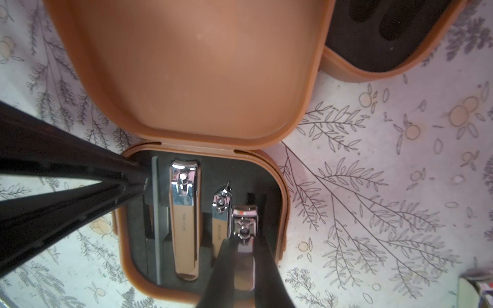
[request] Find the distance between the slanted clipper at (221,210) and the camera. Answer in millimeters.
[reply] 108 mm.
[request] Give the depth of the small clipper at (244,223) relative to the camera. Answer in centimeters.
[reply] 9.6 cm or so.
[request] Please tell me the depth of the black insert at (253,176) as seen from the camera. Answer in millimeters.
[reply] Approximately 105 mm.
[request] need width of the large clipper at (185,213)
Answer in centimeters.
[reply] Looks like 1.9 cm.
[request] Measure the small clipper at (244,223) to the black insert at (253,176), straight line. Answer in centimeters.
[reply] roughly 2.5 cm
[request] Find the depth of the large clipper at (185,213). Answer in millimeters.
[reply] I'd estimate 109 mm.
